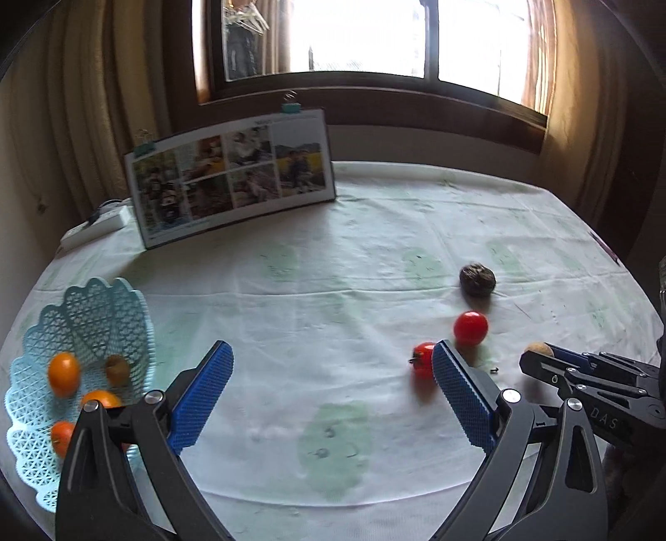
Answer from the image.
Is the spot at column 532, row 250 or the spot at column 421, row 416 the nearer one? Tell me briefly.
That's the spot at column 421, row 416.
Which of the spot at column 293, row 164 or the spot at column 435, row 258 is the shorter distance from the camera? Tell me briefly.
The spot at column 435, row 258, it seems.
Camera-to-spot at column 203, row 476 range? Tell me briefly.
Its depth is about 0.109 m.
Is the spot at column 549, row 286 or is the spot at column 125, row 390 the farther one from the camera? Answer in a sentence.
The spot at column 549, row 286 is the more distant one.
